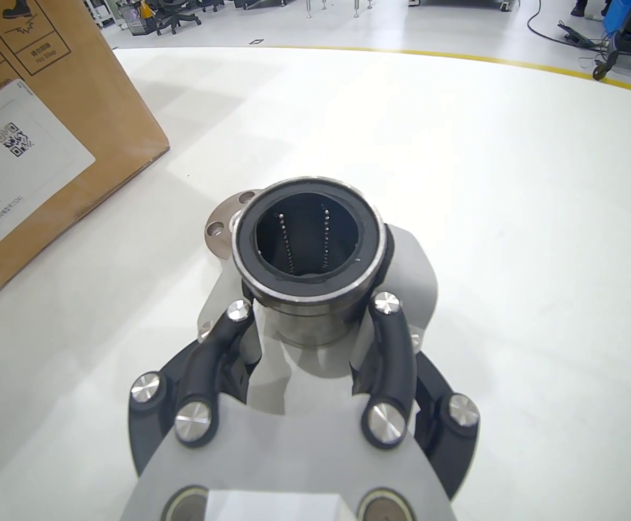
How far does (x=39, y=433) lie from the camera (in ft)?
0.441

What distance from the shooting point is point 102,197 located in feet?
0.763

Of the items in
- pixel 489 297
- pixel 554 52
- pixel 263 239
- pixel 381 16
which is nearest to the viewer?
pixel 263 239

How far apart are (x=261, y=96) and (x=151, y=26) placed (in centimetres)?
521.4

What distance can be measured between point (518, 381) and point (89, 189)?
13.94 inches

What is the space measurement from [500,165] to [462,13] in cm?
295.2

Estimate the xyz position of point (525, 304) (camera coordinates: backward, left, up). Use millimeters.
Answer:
(-141, -114, -24)

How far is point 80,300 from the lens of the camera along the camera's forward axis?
0.179 meters

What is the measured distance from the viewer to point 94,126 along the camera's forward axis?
0.201m

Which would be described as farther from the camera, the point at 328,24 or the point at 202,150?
the point at 328,24

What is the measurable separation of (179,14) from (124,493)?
5108 millimetres

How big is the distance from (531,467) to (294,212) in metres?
0.152

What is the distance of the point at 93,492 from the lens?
118mm

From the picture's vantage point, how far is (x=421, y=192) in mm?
183

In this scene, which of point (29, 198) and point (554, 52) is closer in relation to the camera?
point (29, 198)

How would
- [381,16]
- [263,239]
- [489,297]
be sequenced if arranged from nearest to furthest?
1. [263,239]
2. [489,297]
3. [381,16]

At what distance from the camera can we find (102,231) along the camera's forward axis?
0.697ft

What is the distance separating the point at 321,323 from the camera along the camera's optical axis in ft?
0.326

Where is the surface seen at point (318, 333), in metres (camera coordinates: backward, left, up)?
(-0.109, 0.000, -0.031)

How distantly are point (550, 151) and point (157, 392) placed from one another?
29.2 cm

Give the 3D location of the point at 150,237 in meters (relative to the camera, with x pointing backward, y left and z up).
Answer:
(-0.200, 0.138, 0.018)

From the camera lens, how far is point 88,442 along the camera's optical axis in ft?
0.429

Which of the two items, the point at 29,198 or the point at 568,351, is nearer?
the point at 568,351
